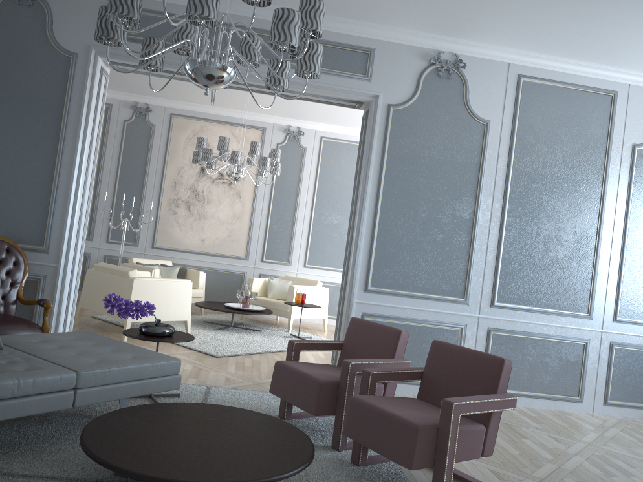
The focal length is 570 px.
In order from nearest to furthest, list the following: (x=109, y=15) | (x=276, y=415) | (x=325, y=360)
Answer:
(x=109, y=15)
(x=276, y=415)
(x=325, y=360)

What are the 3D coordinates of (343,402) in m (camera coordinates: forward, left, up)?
(2.93, -0.11, -0.82)

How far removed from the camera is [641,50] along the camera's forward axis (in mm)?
4108

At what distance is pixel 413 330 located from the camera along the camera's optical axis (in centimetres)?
438

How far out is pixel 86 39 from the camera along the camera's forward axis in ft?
13.4

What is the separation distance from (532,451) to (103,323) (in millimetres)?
4212

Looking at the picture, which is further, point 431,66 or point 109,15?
point 431,66

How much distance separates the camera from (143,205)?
25.2 ft

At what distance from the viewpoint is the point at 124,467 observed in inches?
73.2

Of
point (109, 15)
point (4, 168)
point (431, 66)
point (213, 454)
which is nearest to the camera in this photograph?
point (213, 454)

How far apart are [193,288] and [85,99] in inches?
138

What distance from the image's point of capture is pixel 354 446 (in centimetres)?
278

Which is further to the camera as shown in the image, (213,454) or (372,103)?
(372,103)

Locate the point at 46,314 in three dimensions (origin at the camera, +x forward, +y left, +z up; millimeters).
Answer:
(3688, 1759, -473)

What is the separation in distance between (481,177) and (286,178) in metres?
3.90

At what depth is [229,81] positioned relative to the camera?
99.3 inches

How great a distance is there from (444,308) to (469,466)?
157 centimetres

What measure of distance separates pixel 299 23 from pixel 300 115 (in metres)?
5.38

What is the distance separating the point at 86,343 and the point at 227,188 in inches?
194

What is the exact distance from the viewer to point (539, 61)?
4.48 meters

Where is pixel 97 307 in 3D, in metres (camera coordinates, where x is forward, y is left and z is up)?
(5.38, 2.09, -0.62)

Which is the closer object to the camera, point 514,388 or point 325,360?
point 514,388

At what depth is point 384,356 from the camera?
127 inches
